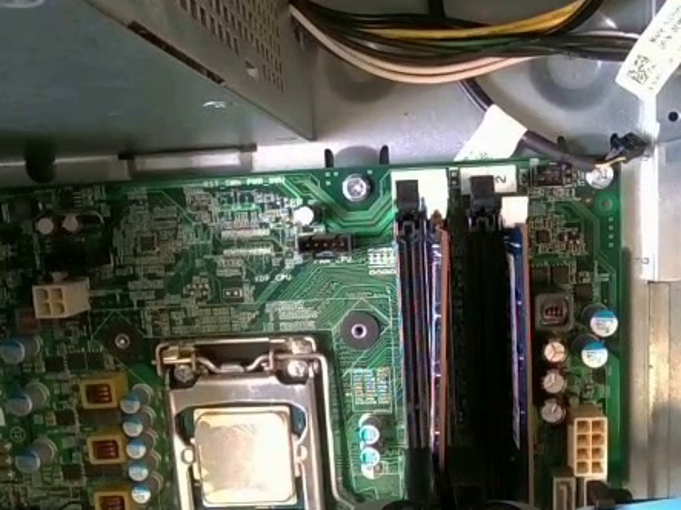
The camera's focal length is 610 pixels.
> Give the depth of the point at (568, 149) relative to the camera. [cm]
~17 cm
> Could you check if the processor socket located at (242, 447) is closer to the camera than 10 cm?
No
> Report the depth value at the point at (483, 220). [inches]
~6 in
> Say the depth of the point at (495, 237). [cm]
~16 cm
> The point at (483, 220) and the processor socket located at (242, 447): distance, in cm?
~10 cm
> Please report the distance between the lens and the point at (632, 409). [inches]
~8 in
